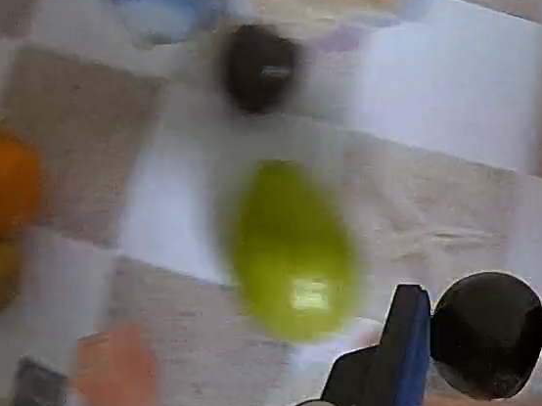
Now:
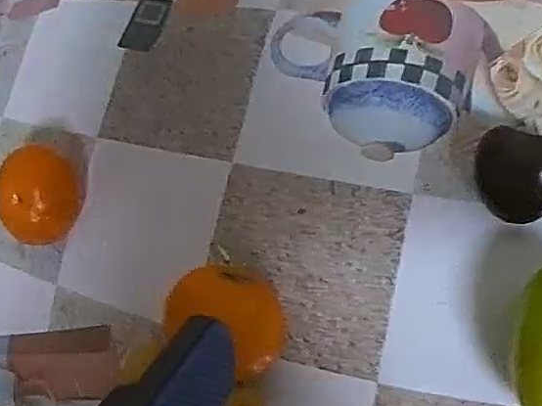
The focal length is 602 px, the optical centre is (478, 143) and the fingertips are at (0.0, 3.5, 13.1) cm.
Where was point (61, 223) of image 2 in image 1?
out of view
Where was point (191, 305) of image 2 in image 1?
out of view
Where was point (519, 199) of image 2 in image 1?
[253, 92]
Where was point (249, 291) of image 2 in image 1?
[12, 150]
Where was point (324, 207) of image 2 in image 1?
[92, 87]
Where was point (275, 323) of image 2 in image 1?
[34, 186]
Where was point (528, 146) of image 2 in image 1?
[270, 46]
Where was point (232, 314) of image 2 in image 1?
out of view
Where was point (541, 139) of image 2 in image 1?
[283, 42]
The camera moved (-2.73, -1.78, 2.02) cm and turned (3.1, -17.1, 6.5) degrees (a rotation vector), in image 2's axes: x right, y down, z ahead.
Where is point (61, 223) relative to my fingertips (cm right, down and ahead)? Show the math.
Match in image 1: out of view, so can't triangulate
Depth ≈ 17.8 cm
Right of the camera ≈ -15.1 cm
Down from the camera ≈ 2.9 cm
From the fingertips = (right, down, depth) - fingertips = (-15.1, 2.9, 17.8) - (0.0, 3.5, 13.1) = (-15.1, -0.6, 4.7) cm
If I closed now, would that point be between the fingertips? no
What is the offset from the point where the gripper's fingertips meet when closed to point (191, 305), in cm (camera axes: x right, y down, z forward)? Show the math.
Match in image 1: out of view, so can't triangulate
Depth ≈ 15.0 cm
Right of the camera ≈ -8.0 cm
Down from the camera ≈ 4.5 cm
From the fingertips = (right, down, depth) - fingertips = (-8.0, 4.5, 15.0) - (0.0, 3.5, 13.1) = (-8.0, 1.0, 1.9) cm
If I closed now, would that point be between the fingertips? no
